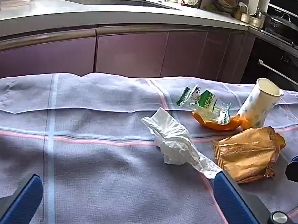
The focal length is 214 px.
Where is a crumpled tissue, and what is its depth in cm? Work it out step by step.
Pixel: (172, 141)
Opposite edges: (164, 161), (190, 138)
Apparent size = √((190 - 164)² + (161 - 138)²) = 35 px
Physical size ≈ 3.8 cm
Depth = focal length · physical size / apparent size = 214 · 3.8 / 35 = 23.2 cm
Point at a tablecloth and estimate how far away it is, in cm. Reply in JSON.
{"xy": [108, 202], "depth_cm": 17.9}
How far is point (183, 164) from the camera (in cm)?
23.1
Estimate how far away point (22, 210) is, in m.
0.085
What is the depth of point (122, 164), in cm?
21.7
